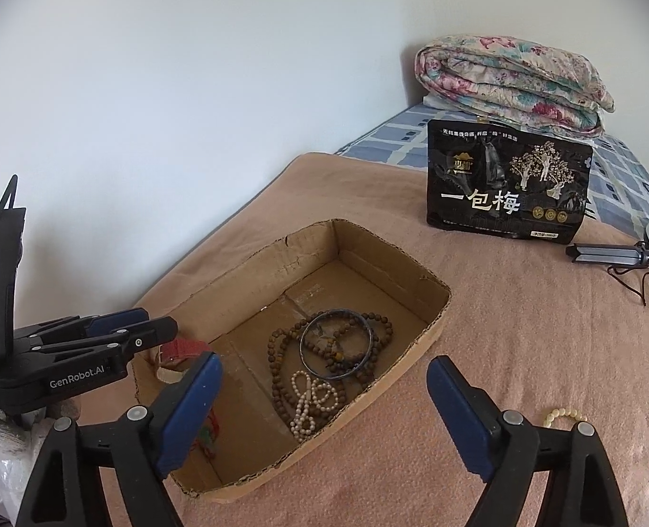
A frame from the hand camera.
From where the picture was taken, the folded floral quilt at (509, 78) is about twenty-seven inches away.
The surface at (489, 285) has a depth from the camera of twelve inches.
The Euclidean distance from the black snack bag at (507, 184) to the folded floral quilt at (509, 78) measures twenty-nine inches.
